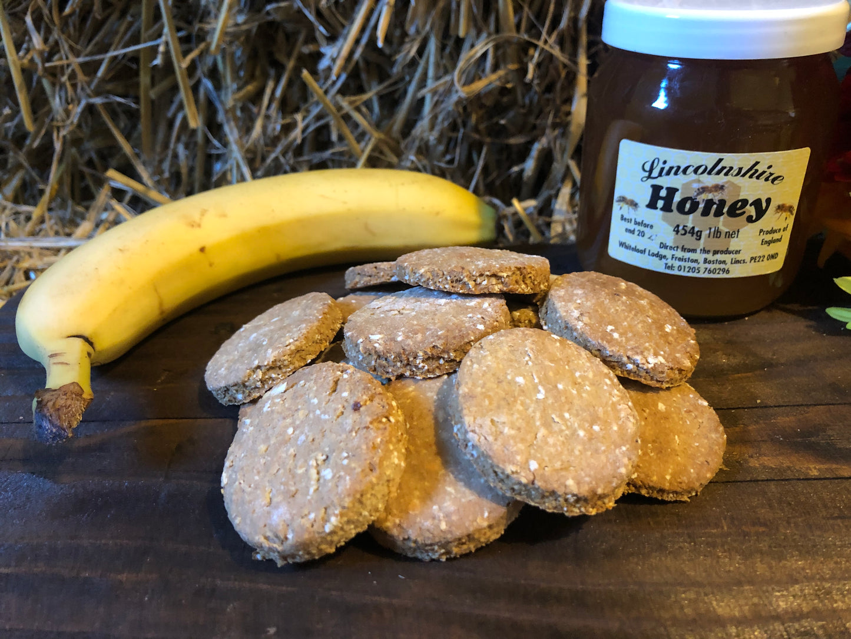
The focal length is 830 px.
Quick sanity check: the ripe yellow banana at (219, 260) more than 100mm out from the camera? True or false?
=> True
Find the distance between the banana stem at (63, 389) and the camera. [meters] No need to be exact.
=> 0.22
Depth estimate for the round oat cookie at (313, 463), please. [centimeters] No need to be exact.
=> 19
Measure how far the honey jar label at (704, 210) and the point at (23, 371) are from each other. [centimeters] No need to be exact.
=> 22
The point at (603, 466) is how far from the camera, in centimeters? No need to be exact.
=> 19
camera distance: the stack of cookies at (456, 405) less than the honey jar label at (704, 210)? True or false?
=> True
